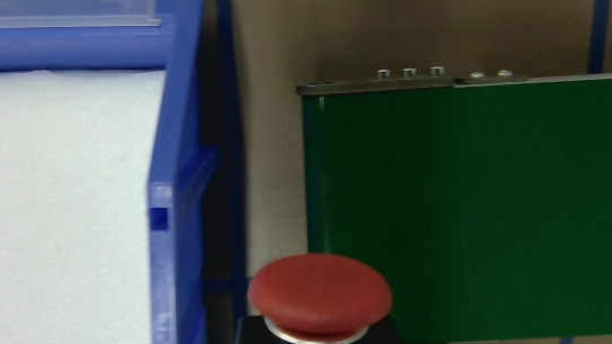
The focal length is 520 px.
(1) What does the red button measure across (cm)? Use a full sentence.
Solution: The estimated width of the red button is 4 cm.
